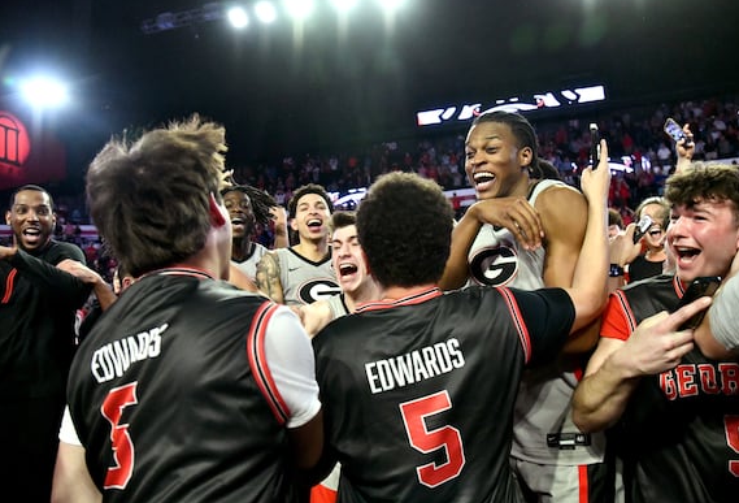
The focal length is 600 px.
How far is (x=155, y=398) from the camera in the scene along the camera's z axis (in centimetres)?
132

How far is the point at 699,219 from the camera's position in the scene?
1.97m

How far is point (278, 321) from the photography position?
4.35ft

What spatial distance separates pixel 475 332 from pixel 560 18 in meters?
16.6

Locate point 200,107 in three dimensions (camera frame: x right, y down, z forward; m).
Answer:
(-5.67, -4.84, 20.10)

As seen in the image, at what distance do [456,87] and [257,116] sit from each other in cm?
681

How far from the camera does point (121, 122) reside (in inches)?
796

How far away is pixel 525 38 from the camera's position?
17.2m

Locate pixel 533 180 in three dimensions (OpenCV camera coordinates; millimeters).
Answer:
(774, -338, 2846)

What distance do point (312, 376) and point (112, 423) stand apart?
46 cm

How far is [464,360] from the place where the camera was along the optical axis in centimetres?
168

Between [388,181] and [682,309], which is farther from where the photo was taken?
[388,181]

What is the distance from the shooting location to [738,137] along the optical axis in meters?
14.4

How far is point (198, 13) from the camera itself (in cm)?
1594

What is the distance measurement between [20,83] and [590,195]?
19.3 m

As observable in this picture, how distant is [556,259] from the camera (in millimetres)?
2213

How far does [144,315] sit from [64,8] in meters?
17.6

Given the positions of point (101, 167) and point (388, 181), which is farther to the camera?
point (388, 181)

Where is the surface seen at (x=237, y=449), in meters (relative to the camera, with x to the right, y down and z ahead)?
(-0.29, 0.43, 1.30)

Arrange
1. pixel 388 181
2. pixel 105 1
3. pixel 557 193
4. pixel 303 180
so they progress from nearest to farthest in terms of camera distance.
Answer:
pixel 388 181
pixel 557 193
pixel 105 1
pixel 303 180

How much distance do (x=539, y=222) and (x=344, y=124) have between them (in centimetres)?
1860

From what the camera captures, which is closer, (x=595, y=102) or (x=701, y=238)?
(x=701, y=238)

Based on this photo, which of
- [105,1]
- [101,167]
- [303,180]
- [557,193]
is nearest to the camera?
[101,167]
